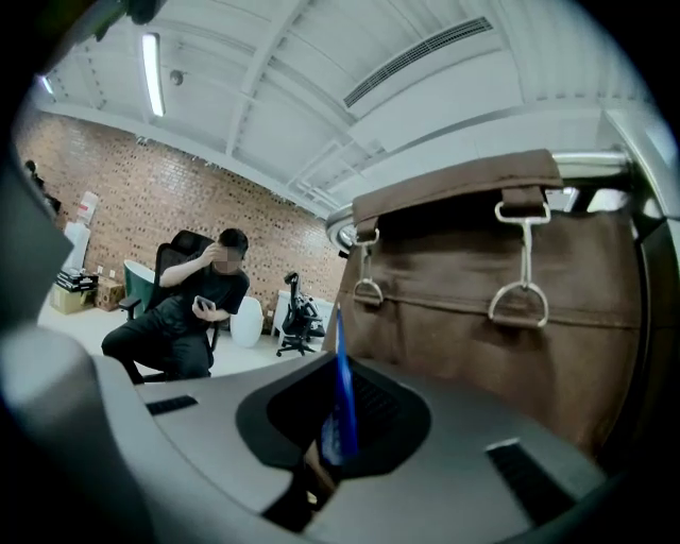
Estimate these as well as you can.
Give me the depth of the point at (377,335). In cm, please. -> 12.7 cm
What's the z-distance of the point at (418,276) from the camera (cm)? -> 11.0 cm
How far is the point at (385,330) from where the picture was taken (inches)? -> 4.8 in
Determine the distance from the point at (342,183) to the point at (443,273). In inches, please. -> 108.2 in
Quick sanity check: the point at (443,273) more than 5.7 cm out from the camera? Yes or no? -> yes
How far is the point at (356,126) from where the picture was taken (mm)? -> 1297 mm
